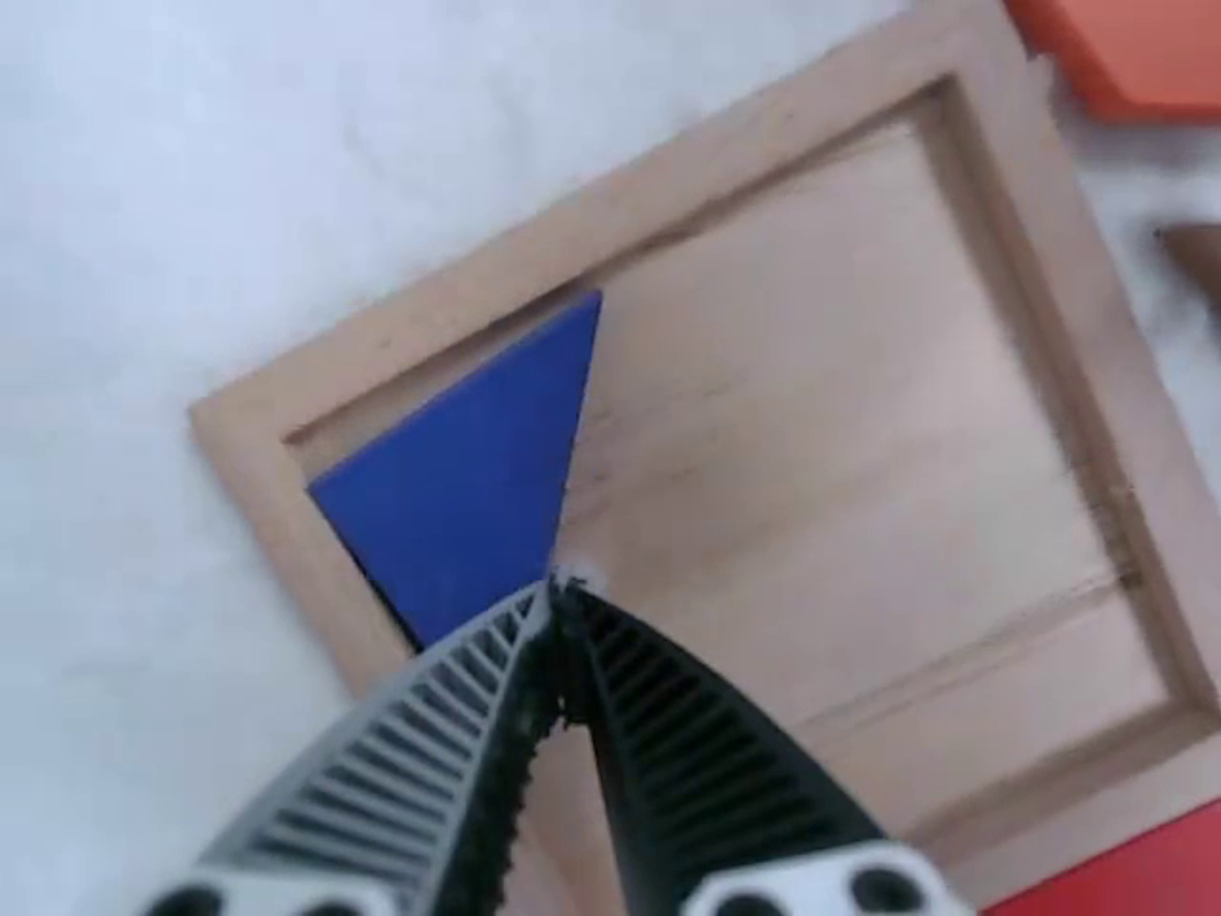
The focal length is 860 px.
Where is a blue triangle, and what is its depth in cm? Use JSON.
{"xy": [468, 479], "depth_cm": 12.3}
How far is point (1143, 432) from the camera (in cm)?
12.9
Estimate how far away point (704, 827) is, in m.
0.085
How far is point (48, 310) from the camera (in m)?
0.122
